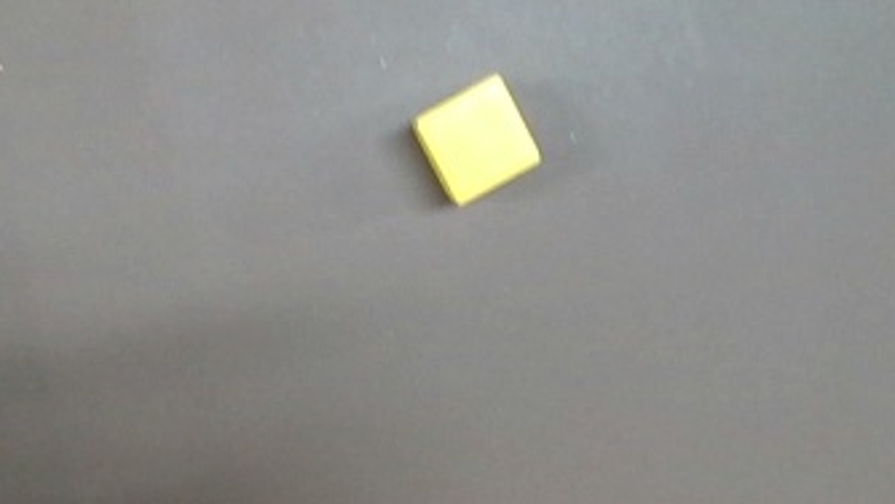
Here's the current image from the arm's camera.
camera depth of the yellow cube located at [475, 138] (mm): 547
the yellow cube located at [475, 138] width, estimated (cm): 5.2
